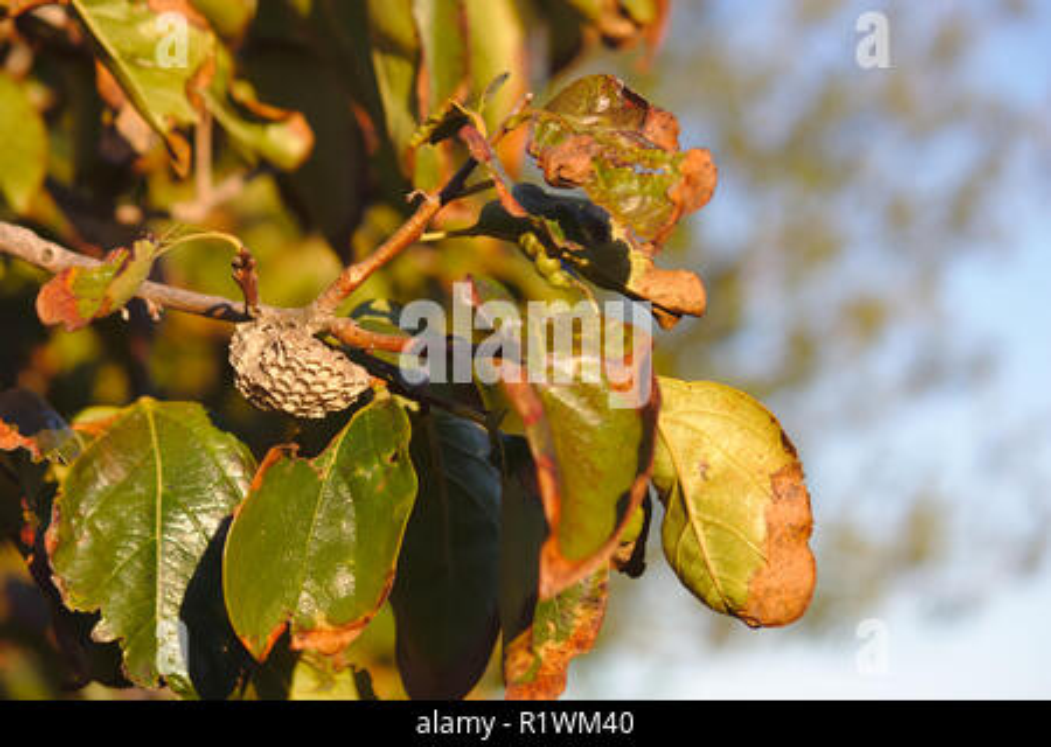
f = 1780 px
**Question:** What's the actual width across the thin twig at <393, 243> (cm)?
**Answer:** My estimate is 0.5 cm.

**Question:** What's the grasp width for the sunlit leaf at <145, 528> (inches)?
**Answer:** My estimate is 1.8 in.

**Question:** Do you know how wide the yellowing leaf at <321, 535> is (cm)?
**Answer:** I'd estimate 4.5 cm.

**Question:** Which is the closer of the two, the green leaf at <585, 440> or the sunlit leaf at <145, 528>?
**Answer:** Closer: the green leaf

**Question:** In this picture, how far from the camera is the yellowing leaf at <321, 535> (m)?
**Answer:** Depth: 0.481 m.

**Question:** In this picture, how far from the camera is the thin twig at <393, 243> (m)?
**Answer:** Around 0.466 m.

